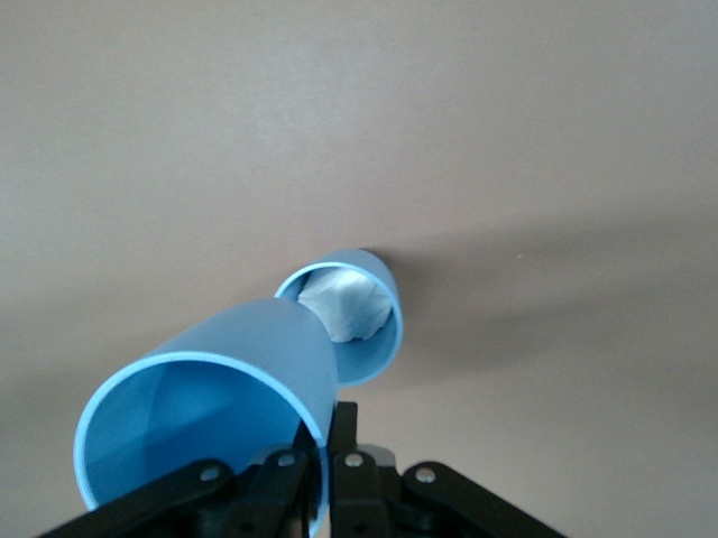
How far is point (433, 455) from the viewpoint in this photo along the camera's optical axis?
15.17 inches

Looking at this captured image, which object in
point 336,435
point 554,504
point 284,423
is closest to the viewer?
point 336,435

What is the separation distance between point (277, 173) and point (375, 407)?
21.5 centimetres

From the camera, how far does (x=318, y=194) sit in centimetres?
34.3

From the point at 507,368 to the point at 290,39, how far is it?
309 millimetres

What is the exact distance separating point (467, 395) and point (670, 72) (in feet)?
0.925

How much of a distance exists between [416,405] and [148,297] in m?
0.252

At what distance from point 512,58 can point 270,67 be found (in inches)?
6.93

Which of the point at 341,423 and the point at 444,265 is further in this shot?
the point at 444,265

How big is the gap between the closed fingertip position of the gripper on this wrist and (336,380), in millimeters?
18

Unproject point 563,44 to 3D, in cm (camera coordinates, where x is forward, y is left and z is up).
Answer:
(30.0, -14.1, 15.8)

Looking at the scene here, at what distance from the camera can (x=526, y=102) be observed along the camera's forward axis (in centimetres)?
31.1

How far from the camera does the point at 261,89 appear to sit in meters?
0.329

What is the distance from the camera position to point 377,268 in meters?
0.288

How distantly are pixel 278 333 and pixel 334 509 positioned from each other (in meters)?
0.064

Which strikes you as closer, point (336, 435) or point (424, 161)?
point (336, 435)

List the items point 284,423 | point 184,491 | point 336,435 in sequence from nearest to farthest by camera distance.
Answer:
point 184,491
point 336,435
point 284,423

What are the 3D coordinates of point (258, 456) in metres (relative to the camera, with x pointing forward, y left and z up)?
(0.129, 0.031, -0.055)

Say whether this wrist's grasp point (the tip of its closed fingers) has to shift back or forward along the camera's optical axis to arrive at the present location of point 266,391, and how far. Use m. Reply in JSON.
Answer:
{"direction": "forward", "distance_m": 0.033}

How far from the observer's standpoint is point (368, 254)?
0.332 meters

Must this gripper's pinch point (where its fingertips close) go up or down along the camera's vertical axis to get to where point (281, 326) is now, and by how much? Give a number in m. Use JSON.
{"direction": "up", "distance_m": 0.040}

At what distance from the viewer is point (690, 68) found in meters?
0.296

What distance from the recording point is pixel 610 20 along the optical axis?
0.294m

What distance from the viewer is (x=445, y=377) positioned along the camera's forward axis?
0.367m

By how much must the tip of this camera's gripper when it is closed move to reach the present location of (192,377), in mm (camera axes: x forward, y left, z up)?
(10, 57, 17)

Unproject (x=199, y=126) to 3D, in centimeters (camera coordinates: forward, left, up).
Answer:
(34.0, 12.8, 11.4)
